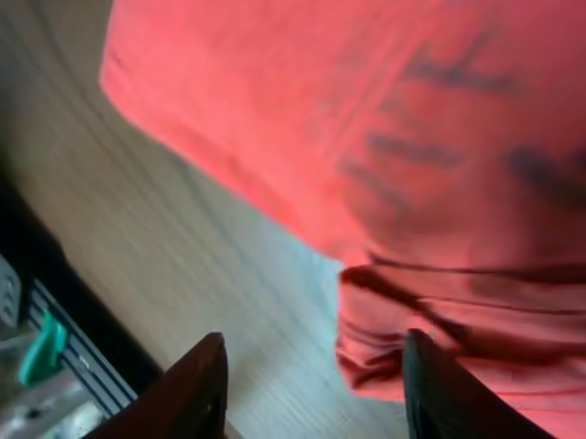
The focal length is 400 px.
Depth to the shirt located at 438,134, please. Give it in centimeters. Format: JSON Answer: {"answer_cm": 12.5}
Could you check which is nearer to the camera, the spot at pixel 300,137 or the spot at pixel 263,372? Format: JSON Answer: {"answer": "spot at pixel 300,137"}
Find the depth of the spot at pixel 462,312. Give it in centimeters. Format: JSON Answer: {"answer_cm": 13.9}
How far does the spot at pixel 232,342 lie from the point of view of this shot in centimeters? Format: JSON Answer: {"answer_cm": 21.4}
